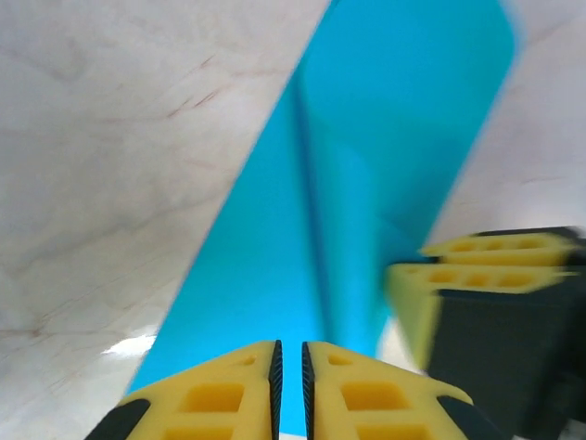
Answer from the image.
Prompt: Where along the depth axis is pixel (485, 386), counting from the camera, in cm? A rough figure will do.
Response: Pixel (485, 386) sits 12 cm from the camera.

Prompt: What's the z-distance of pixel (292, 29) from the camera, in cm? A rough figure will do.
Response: Seen from the camera, pixel (292, 29) lies at a depth of 12 cm.

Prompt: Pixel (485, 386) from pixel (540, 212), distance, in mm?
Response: The 3D distance between pixel (485, 386) and pixel (540, 212) comes to 154 mm.

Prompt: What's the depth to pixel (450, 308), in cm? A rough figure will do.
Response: From where the picture was taken, pixel (450, 308) is about 12 cm away.

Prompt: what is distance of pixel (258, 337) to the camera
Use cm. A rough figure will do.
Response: The depth of pixel (258, 337) is 13 cm.

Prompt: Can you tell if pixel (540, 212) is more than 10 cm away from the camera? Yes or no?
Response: Yes.

